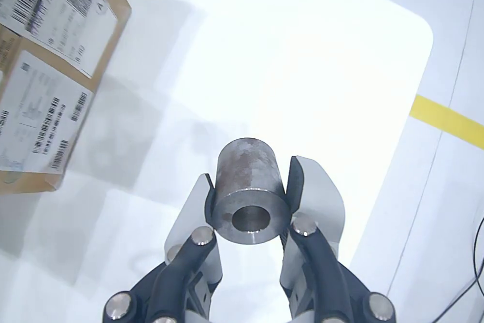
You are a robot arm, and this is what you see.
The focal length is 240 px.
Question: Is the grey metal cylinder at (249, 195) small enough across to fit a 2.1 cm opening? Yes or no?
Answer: no

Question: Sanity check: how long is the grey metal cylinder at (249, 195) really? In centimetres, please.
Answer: That's around 5 cm.

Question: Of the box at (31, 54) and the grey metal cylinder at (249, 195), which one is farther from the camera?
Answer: the box

